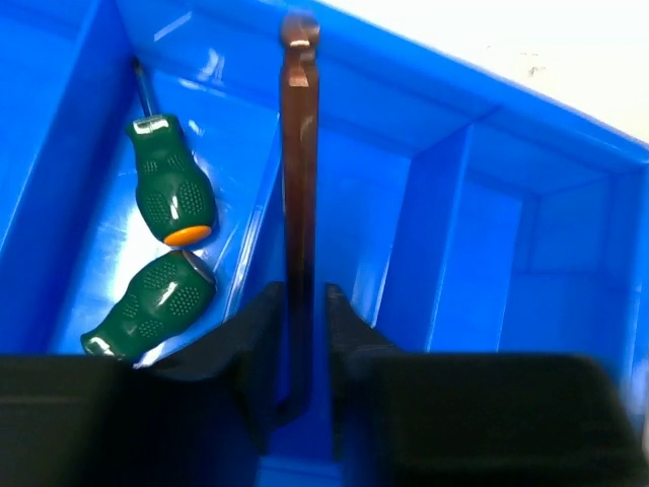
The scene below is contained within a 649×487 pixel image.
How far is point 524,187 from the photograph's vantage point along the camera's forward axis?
0.234 m

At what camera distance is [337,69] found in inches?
6.70

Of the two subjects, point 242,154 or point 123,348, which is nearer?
point 123,348

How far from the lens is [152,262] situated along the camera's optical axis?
17.5cm

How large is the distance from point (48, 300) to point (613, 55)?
0.401 metres

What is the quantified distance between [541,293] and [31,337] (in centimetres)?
25.6

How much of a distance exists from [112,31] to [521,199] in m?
0.240

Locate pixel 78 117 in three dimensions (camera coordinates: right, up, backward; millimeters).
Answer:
(-98, 54, -163)

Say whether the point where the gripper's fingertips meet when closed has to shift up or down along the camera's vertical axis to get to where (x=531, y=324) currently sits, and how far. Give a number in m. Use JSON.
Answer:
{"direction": "down", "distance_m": 0.026}

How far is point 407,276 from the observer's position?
205mm

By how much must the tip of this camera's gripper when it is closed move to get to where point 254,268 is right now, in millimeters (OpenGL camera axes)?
(-27, 6, -58)

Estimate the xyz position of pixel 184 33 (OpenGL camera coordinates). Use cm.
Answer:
(-5.8, 9.3, -17.2)

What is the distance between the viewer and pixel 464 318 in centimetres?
23.8

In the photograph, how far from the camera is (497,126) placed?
0.595 ft

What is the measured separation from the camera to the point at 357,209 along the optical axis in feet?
0.747

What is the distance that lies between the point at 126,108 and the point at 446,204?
165mm

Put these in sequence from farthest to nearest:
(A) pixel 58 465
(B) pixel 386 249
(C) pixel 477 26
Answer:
(C) pixel 477 26 → (B) pixel 386 249 → (A) pixel 58 465

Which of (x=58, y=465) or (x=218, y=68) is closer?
(x=58, y=465)

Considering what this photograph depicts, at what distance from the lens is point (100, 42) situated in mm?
162

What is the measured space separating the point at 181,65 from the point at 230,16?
5.8 centimetres

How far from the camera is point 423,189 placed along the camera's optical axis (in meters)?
0.213

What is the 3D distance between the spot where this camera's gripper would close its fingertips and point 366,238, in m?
0.088

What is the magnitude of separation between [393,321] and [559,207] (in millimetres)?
117

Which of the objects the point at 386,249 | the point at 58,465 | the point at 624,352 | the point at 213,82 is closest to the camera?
the point at 58,465

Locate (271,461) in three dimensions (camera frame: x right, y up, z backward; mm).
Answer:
(-22, -104, -192)

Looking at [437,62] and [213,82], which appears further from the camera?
[213,82]

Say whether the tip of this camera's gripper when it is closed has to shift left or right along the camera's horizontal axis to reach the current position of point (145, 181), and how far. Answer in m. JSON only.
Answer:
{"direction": "left", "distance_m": 0.069}
